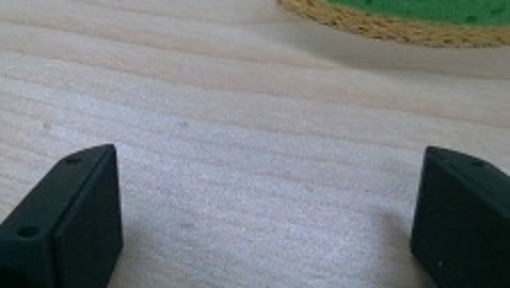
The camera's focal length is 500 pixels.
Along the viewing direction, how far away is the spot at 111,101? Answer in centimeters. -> approximately 12.5cm
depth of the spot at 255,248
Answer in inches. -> approximately 4.3in
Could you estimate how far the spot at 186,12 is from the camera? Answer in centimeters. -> approximately 14.1cm
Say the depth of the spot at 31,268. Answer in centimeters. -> approximately 6.2cm
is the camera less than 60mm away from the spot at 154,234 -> nope
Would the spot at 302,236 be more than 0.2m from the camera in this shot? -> nope
